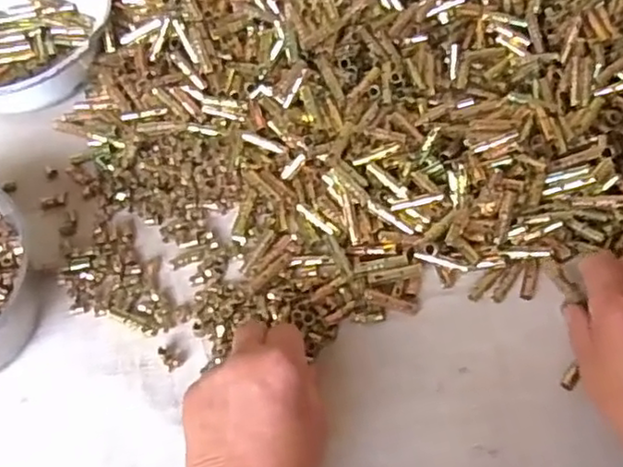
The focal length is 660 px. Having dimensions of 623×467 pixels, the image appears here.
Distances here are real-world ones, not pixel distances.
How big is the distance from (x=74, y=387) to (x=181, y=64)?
27.3 cm

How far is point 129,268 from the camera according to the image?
1.675 ft

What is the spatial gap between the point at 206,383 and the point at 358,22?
0.33 metres

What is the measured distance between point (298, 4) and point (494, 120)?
0.660 ft

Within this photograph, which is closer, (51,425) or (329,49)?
(51,425)

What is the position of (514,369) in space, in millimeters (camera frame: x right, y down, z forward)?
(139, 91, 441)

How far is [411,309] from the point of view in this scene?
464 mm

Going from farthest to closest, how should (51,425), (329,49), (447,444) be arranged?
(329,49) → (51,425) → (447,444)

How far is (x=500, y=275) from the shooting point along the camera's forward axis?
471 millimetres

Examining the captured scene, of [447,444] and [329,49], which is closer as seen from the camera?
[447,444]

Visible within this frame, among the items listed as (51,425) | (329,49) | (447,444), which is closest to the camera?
(447,444)

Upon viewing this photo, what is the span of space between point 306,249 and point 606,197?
0.726 ft

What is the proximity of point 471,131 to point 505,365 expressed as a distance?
178 mm

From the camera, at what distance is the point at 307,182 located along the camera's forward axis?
0.53m

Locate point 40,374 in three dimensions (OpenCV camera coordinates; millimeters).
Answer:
(-185, 95, 478)

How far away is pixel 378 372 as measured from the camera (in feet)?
1.48

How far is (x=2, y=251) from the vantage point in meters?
0.48

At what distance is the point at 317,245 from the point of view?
1.632ft

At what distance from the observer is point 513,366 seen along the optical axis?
44.2 cm

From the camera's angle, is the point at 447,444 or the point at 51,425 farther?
the point at 51,425

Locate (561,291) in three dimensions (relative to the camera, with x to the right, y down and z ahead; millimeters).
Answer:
(179, 40, 456)

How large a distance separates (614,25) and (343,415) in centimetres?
37.1

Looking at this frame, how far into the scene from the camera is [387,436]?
0.43 meters
